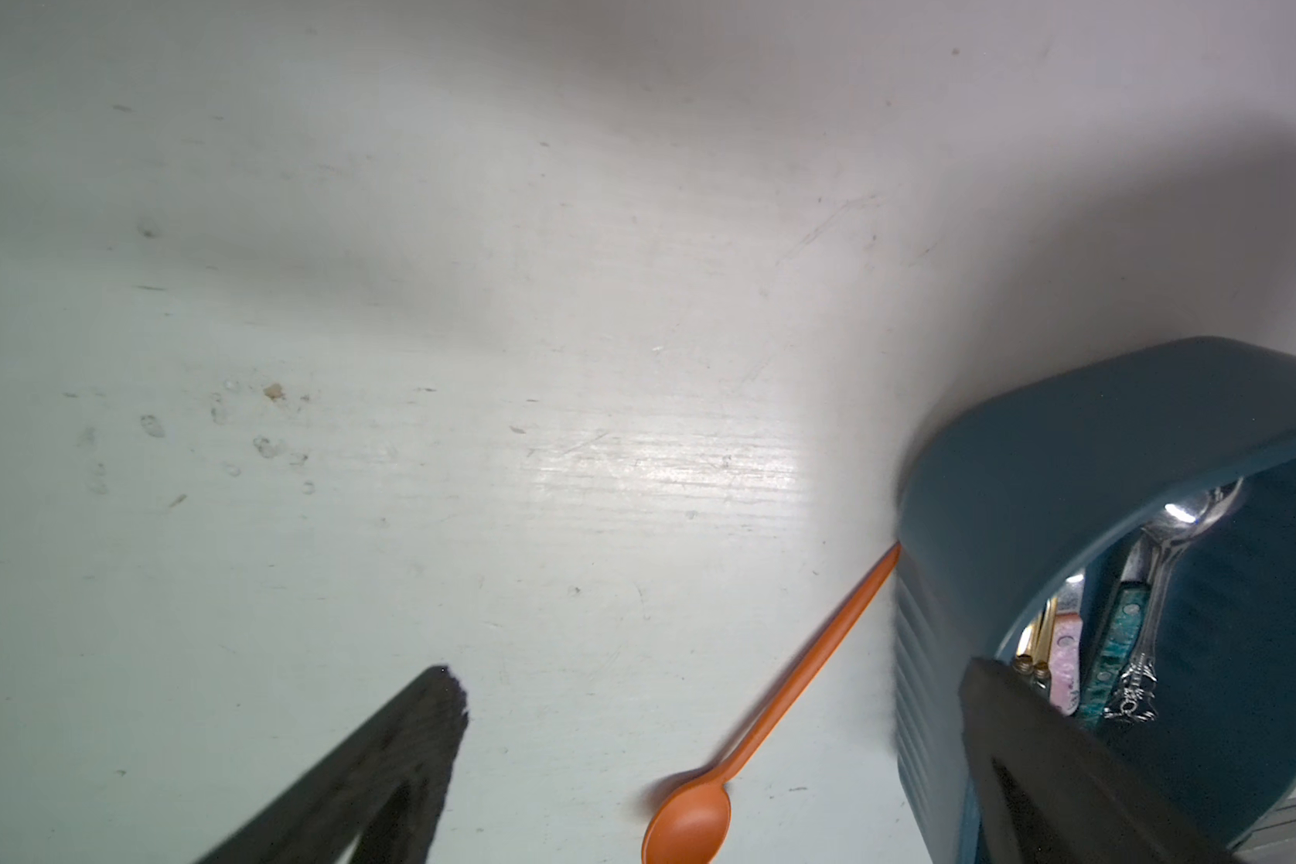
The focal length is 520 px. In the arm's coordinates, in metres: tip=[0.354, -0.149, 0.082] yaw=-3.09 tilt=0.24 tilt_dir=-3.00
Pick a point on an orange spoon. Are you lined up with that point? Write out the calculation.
Orange spoon: at (691, 820)
Spot straight below the gripper: (663, 466)
Offset right in the picture: about 0.004 m
Offset up in the picture: about -0.175 m
Picture right, in the arm's axes = (cos(yaw), sin(yaw)) = (cos(-3.09), sin(-3.09)) = (-0.999, -0.052)
Picture up, in the arm's axes = (-sin(yaw), cos(yaw)) = (0.052, -0.999)
Move = offset right * picture right + offset up * picture up = 0.004 * (-0.999, -0.052) + (-0.175) * (0.052, -0.999) = (-0.013, 0.175) m
New position = tip + move = (0.354, -0.149) + (-0.013, 0.175) = (0.341, 0.026) m
Length of the move = sqrt((-0.013)^2 + 0.175^2) = 0.175 m
Lined up (within 0.02 m)? 0.175 >= 0.02, so no
